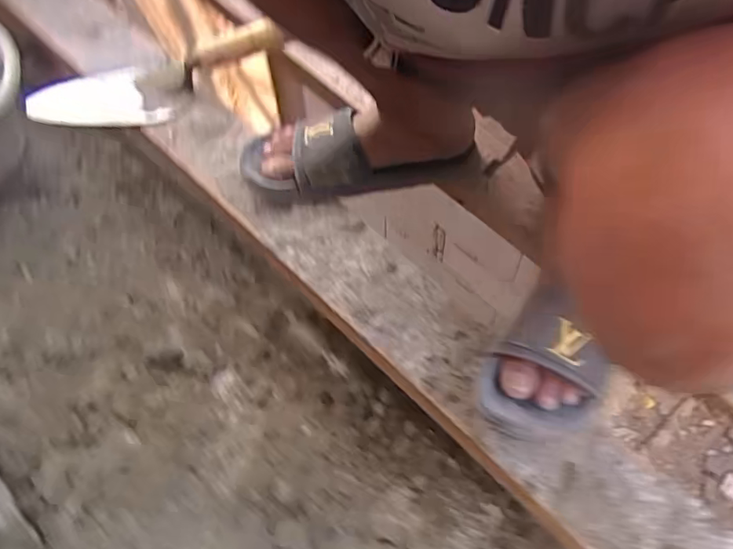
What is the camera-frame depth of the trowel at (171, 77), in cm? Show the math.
Edge pixels: (27, 118), (288, 36)
True span across the line of sight ≈ 33.4 cm
Span in the image = √((288 − 27)² + (118 − 36)²) = 274 px
Focal length ≈ 540 px
Depth = focal length × true span / span in the image = 540 × 33.4 / 274 = 65.8 cm
